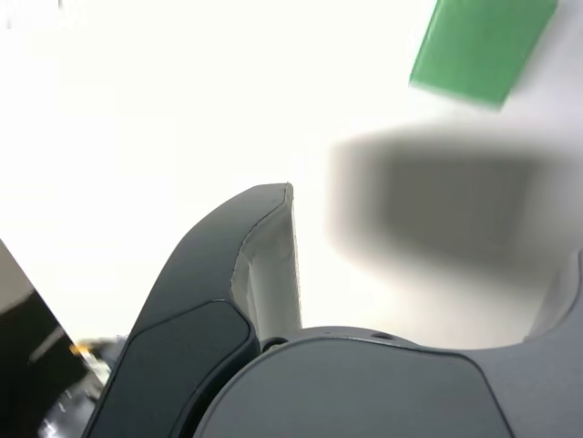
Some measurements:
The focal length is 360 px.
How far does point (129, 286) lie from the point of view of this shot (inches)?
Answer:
14.8
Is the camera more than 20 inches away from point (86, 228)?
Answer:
No
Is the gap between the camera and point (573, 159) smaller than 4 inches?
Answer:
No
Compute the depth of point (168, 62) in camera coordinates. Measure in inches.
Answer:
9.0
